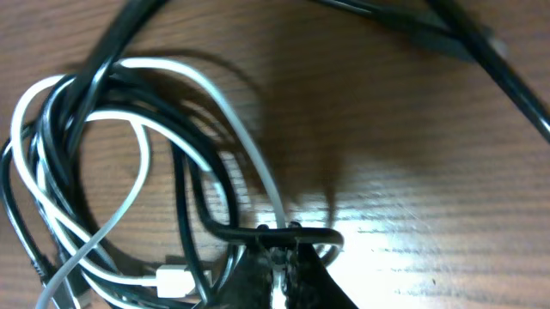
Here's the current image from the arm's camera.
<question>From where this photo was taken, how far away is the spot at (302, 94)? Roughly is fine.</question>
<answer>The spot at (302, 94) sits about 4 in away.</answer>
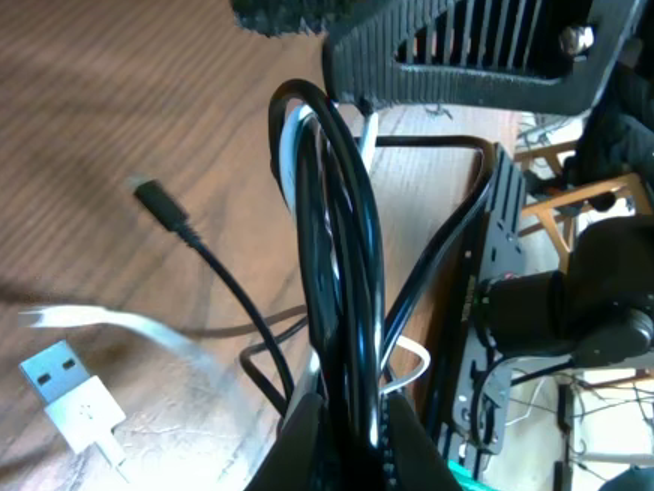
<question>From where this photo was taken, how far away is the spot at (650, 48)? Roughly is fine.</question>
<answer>The spot at (650, 48) sits about 5 in away.</answer>
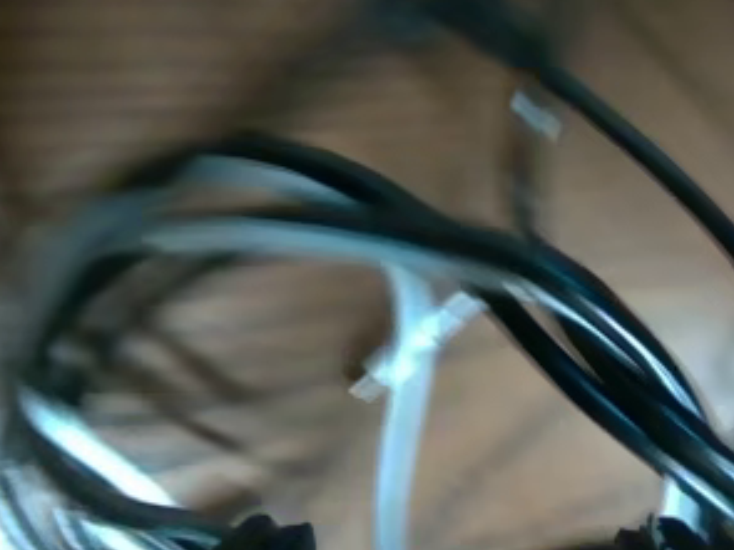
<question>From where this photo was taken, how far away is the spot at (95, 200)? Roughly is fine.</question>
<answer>The spot at (95, 200) sits about 6 in away.</answer>
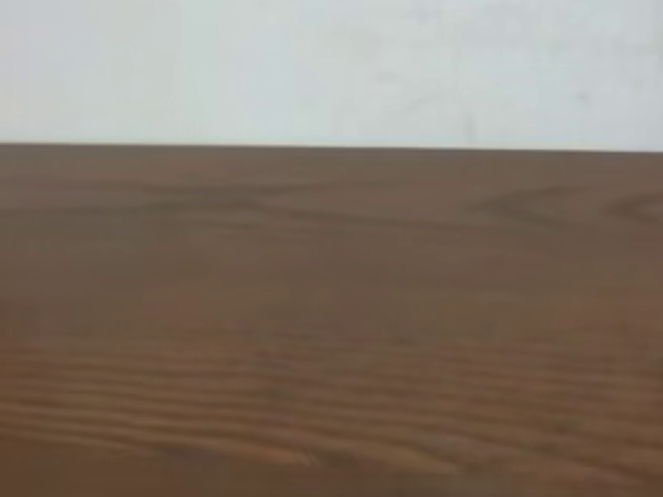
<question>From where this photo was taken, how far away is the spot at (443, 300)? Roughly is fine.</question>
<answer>The spot at (443, 300) sits about 16 in away.</answer>
